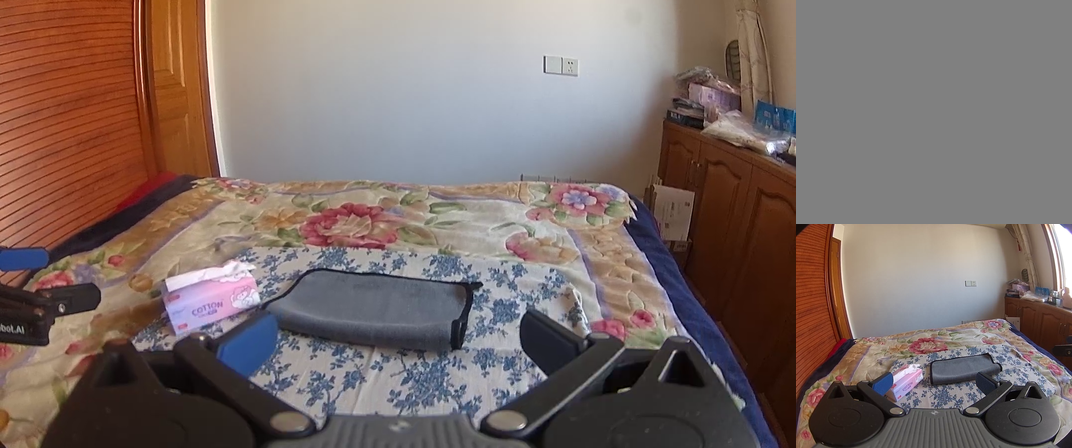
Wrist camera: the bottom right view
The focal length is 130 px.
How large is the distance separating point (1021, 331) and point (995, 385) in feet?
5.786

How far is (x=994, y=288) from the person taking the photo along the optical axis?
5.393 feet

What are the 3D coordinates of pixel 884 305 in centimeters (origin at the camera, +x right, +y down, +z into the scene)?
(-71.0, -52.7, 163.8)

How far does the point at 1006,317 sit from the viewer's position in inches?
63.17

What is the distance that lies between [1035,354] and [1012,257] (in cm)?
180.0

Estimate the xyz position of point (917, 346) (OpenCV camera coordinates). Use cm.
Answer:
(-12.1, 1.9, 86.0)

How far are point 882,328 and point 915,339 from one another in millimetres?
1044

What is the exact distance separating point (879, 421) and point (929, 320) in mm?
1769

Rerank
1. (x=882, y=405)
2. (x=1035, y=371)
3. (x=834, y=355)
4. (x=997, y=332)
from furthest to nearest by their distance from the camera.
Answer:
(x=997, y=332)
(x=834, y=355)
(x=1035, y=371)
(x=882, y=405)

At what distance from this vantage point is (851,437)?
0.111 feet

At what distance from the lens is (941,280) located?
1580mm

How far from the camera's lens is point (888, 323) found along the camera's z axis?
1748mm

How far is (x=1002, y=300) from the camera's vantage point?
172.0 cm

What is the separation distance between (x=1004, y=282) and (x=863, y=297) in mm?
2120

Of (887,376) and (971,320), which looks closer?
(887,376)

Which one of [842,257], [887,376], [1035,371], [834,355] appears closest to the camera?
[887,376]

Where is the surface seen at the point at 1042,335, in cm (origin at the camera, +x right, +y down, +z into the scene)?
(118.5, -8.3, 104.8)

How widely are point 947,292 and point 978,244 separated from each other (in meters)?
0.911

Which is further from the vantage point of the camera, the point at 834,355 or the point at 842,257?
the point at 842,257

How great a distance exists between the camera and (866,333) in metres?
1.769

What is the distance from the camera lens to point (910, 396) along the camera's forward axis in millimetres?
410

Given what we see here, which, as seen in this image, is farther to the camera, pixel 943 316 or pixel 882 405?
pixel 943 316

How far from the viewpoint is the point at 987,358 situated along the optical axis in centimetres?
57.2
